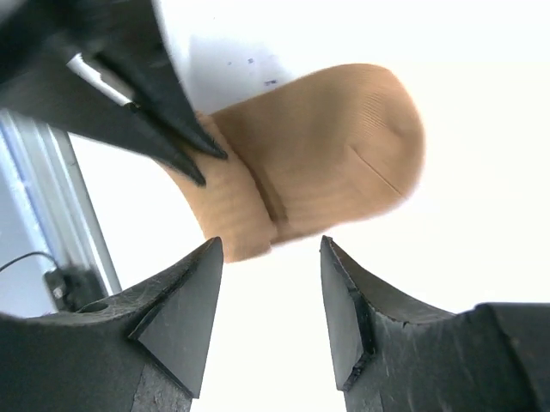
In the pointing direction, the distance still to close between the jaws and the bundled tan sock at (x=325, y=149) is 1.8 inches.
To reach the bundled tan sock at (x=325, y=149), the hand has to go right.
